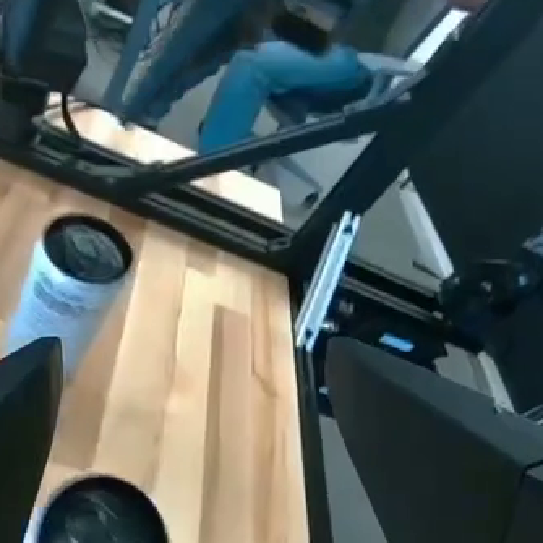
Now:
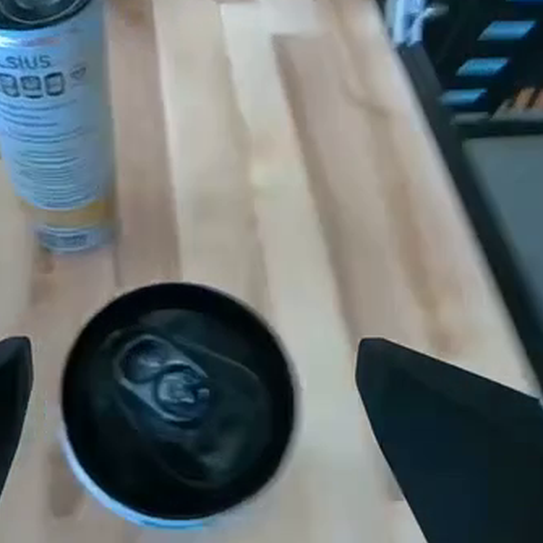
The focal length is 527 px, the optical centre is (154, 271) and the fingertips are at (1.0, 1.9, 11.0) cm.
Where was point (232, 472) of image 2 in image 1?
out of view
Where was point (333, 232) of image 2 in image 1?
[211, 467]
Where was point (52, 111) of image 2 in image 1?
[65, 323]
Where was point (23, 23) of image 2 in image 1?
[77, 274]
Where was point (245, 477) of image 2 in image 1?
out of view
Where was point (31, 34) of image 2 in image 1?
[79, 283]
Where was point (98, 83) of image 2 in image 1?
[100, 318]
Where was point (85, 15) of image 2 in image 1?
[114, 285]
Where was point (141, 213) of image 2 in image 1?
[81, 399]
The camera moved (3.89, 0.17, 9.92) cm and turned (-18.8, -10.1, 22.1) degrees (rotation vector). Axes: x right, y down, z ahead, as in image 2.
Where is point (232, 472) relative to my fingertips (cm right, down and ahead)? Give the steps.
In image 1: out of view, so can't triangulate
Depth by eye ~ 11.3 cm
Right of the camera = (x - centre x) * depth / focal length = (232 - 154) * 11.3 / 527 = 1.7 cm
Down from the camera = (y - centre y) * depth / focal length = (472 - 271) * 11.3 / 527 = 4.3 cm
From the fingertips = (right, down, depth) - fingertips = (1.7, 4.3, 11.3) - (1.0, 1.9, 11.0) = (0.7, 2.4, 0.3) cm
Between the fingers? no
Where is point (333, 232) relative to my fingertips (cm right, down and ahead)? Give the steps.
In image 1: (211, 467)
Lens distortion: small
Without the rotation = (211, 467) rotated by (18.8, 10.1, -22.1) degrees = (337, 241)
Shift in y = 241 - 232 = 9 px, too small to triangulate
Depth by eye ~ 32.4 cm
Right of the camera = (x - centre x) * depth / focal length = (333 - 154) * 32.4 / 527 = 11.0 cm
Down from the camera = (y - centre y) * depth / focal length = (232 - 271) * 32.4 / 527 = -2.4 cm
From the fingertips = (right, down, depth) - fingertips = (11.0, -2.4, 32.4) - (1.0, 1.9, 11.0) = (10.0, -4.3, 21.4) cm
Between the fingers? no
